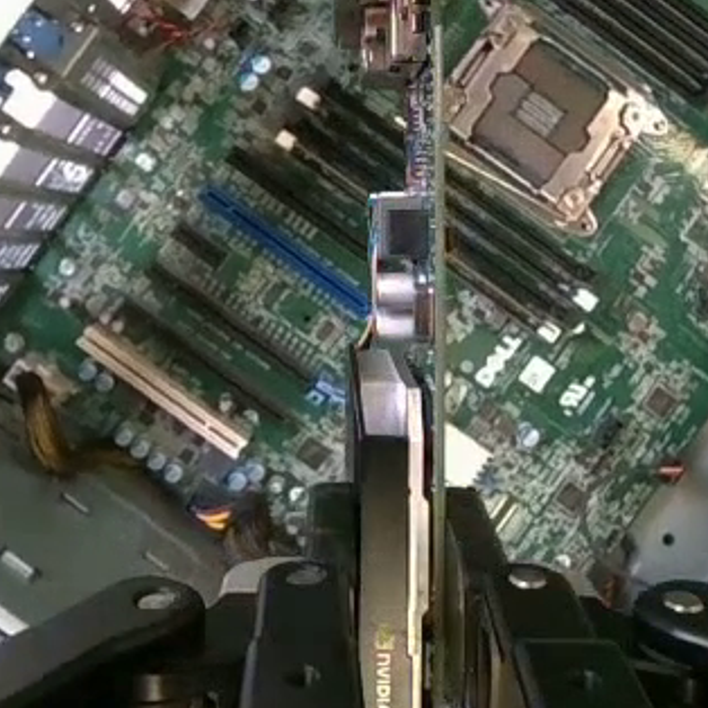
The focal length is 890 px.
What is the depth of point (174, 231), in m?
0.392
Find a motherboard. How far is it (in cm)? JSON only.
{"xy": [659, 172], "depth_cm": 39.7}
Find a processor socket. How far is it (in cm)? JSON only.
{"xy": [535, 107], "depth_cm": 39.6}
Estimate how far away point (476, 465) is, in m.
0.392
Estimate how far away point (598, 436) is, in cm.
39.6
